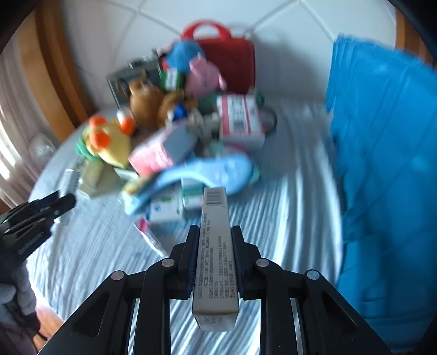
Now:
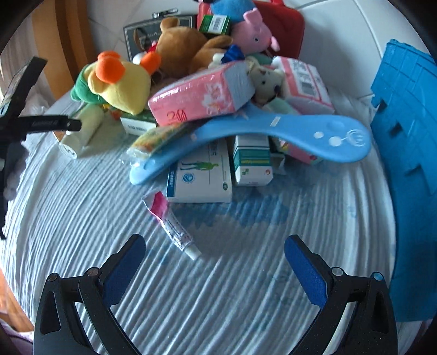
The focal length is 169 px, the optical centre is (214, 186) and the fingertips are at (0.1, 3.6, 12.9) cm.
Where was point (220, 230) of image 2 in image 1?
[177, 238]
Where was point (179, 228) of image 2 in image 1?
[154, 238]
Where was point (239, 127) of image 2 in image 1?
[180, 173]
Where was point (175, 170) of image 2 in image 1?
[150, 203]
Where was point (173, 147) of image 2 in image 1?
[147, 189]
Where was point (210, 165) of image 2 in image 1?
[169, 198]
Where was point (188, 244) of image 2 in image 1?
[158, 247]
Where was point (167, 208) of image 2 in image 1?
[147, 228]
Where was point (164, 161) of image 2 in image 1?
[142, 199]
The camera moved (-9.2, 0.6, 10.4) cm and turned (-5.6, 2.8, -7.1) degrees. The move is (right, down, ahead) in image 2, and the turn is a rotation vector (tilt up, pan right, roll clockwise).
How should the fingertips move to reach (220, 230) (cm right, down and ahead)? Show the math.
Match in image 1: (177, 238)
Lens distortion: small
Without the rotation = (177, 238) rotated by (5.6, -2.8, 7.1) degrees = (164, 216)
Shift in x = 164 − 220 = -56 px
Pixels from centre = 164 − 214 = -50 px
Depth = (focal length × move right − pixels from centre × move ahead) / shift = (169 × (-9.2) − (-50) × 10.4) / (-56) = (-1554.8 − (-520)) / (-56) = -1034.8 / (-56) = 18.5 cm
Right of the camera = (x − centre x) × depth / focal length = (220 − 214) × 18.5 / 169 = 0.7 cm
Down from the camera = (y − centre y) × depth / focal length = (230 − 186) × 18.5 / 169 = 4.8 cm
From the fingertips = (right, down, depth) − fingertips = (0.7, 4.8, 18.5) − (0.1, 3.6, 12.9) = (0.6, 1.2, 5.6) cm
Between the fingers? no
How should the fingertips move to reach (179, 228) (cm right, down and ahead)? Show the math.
Match in image 1: (154, 238)
Lens distortion: too large to triangulate
Depth ≈ 16.1 cm
Right of the camera ≈ -3.5 cm
Down from the camera ≈ 4.2 cm
From the fingertips = (right, down, depth) − fingertips = (-3.5, 4.2, 16.1) − (0.1, 3.6, 12.9) = (-3.6, 0.6, 3.2) cm
Between the fingers? no
